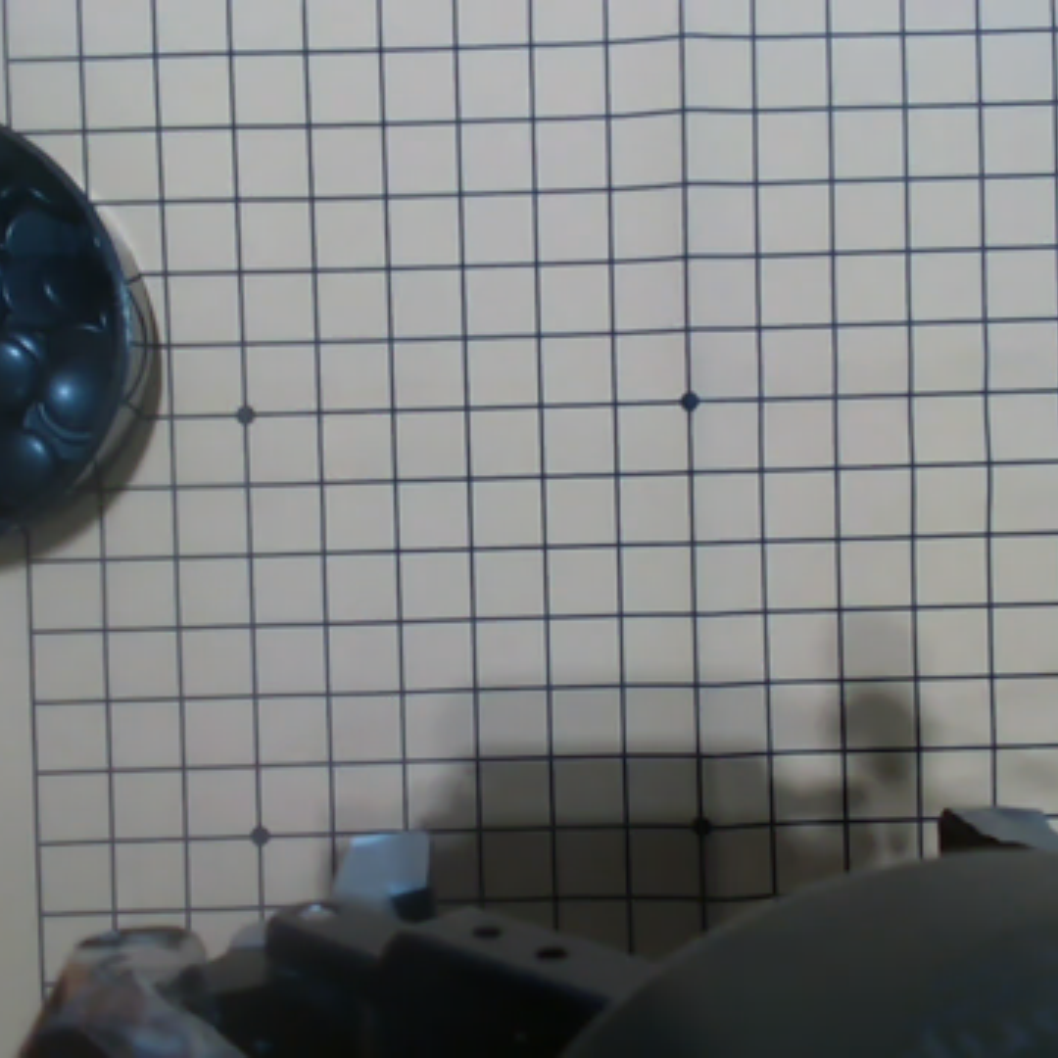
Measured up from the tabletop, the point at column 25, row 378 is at 0.038 m.
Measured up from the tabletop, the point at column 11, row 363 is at 0.038 m.
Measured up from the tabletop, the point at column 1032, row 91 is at 0.000 m.
